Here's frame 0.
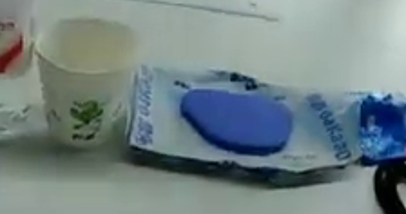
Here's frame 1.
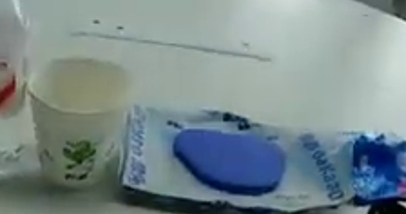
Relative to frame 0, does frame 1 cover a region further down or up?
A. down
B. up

B

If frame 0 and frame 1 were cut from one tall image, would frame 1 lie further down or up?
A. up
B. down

A

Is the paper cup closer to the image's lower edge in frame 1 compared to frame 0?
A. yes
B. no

A

